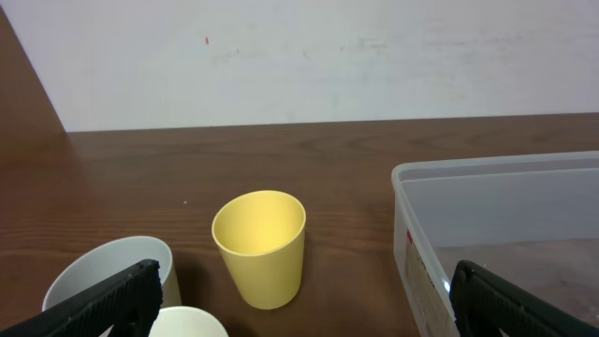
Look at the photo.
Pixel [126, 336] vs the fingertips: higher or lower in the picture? Lower
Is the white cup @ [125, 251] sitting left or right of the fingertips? Left
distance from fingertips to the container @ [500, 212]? 28.4 centimeters
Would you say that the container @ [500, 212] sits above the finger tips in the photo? Yes
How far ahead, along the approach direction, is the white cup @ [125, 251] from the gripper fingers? 12.5 centimeters
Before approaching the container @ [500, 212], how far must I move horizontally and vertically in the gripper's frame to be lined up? Right by 19.7 centimeters, down by 9.8 centimeters
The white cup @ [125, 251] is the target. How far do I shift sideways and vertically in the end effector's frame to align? Left by 14.7 centimeters, down by 10.0 centimeters
